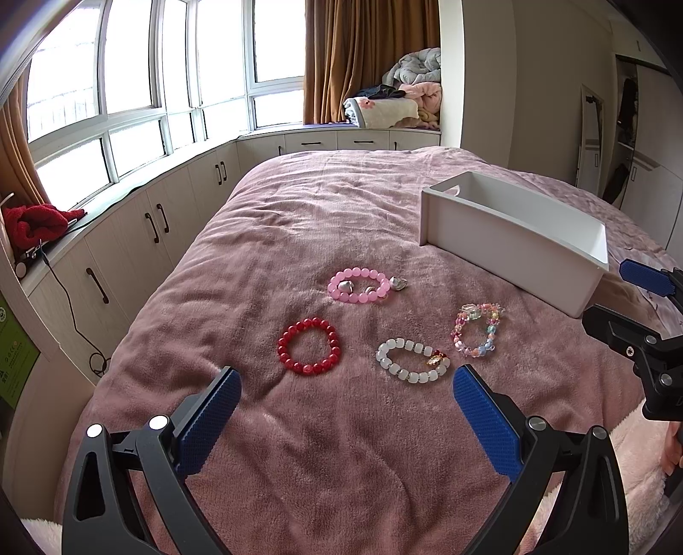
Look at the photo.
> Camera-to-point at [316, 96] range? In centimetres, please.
167.7
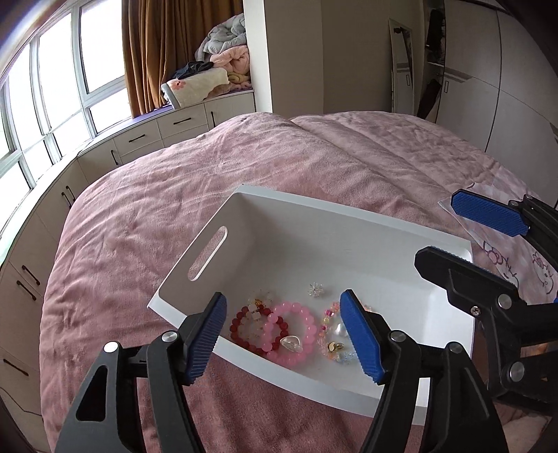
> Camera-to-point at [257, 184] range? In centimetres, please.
40.4
